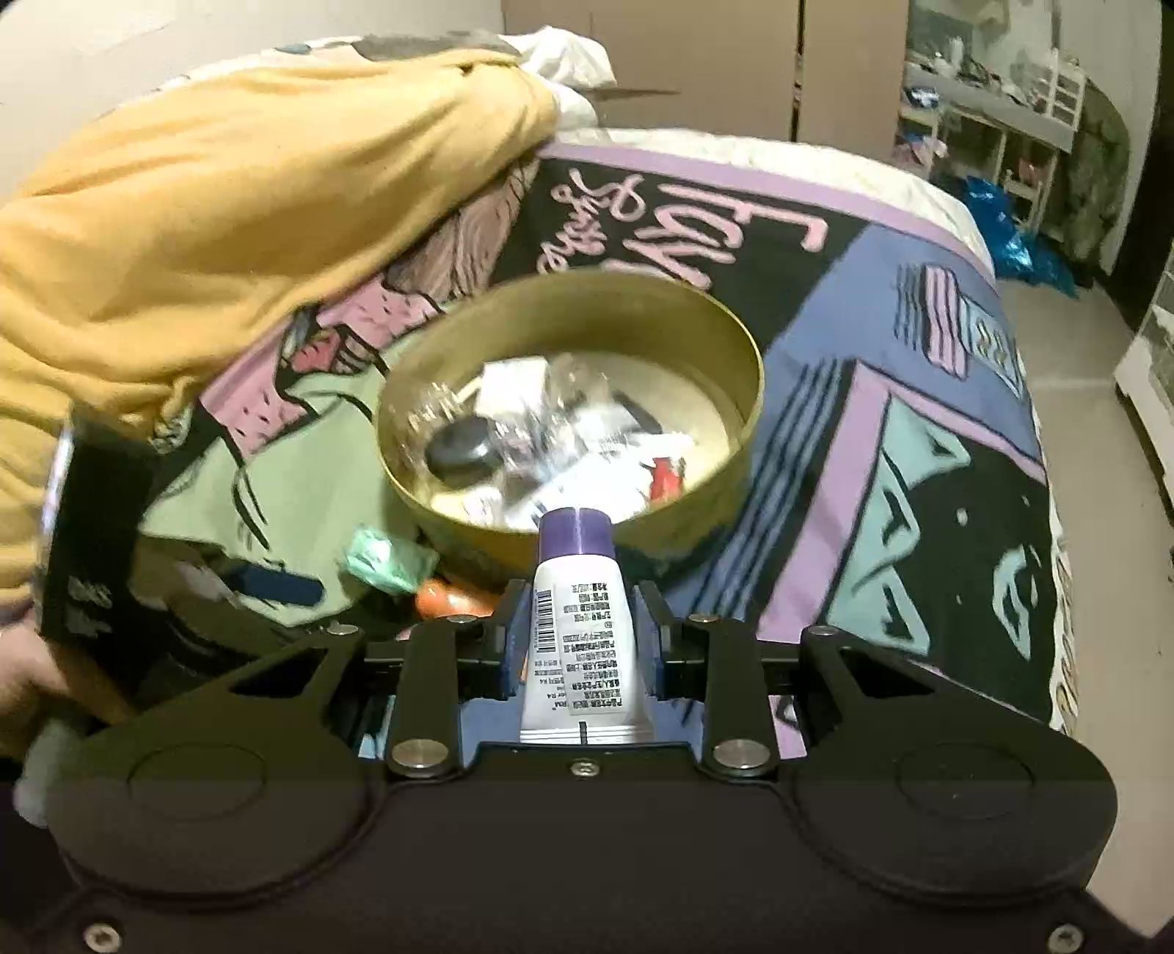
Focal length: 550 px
Give me the width of the purple cap, please. In centimetres, please. Number only.
Answer:
1.9
Which lies at the greater depth: the yellow blanket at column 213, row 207 or the purple cap?
Answer:
yellow blanket
From the purple cap at column 569, row 531, how far is the yellow blanket at column 213, row 207? In centimetres, please. Number only.
Answer:
56.8
